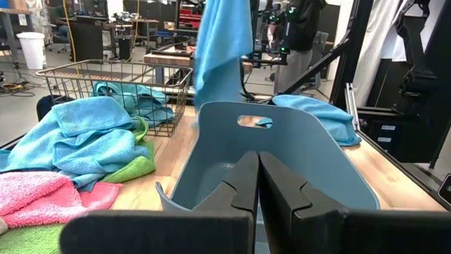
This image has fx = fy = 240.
Query: which way to nudge the arm for the green towel at 33,240, left or right
Result: left
Query: Along the line the hand is pointing, how far ahead of the fingertips does the green towel at 33,240 lie?
Result: approximately 81 millimetres
